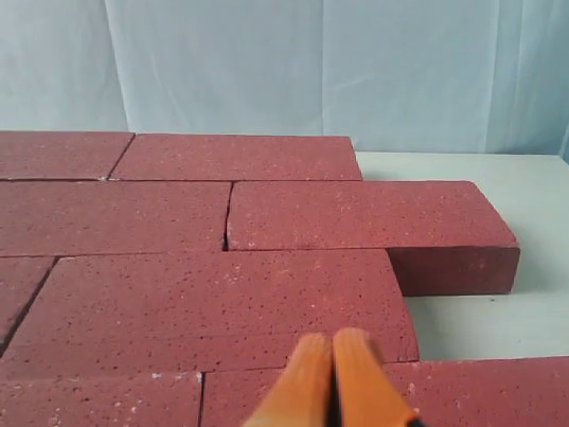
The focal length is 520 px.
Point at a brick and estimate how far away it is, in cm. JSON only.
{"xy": [450, 246], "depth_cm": 41.4}
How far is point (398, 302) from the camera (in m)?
0.352
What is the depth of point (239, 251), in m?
0.392
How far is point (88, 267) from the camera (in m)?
0.365
